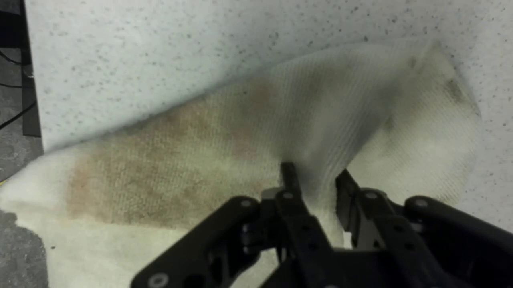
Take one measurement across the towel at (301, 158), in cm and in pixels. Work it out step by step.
True span ≈ 25.3 cm
Edge pixels: (47, 256), (471, 93)
Span in the image = √((471 - 47)² + (256 - 93)²) = 454 px
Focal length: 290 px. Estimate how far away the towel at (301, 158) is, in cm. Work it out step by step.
Depth = focal length × true span / span in the image = 290 × 25.3 / 454 = 16.2 cm
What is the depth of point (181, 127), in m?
0.15
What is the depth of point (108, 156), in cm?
14.7
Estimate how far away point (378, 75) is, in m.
0.15
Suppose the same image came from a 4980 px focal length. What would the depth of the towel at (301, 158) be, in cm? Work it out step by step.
Depth = focal length × true span / span in the image = 4980 × 25.3 / 454 = 277.5 cm
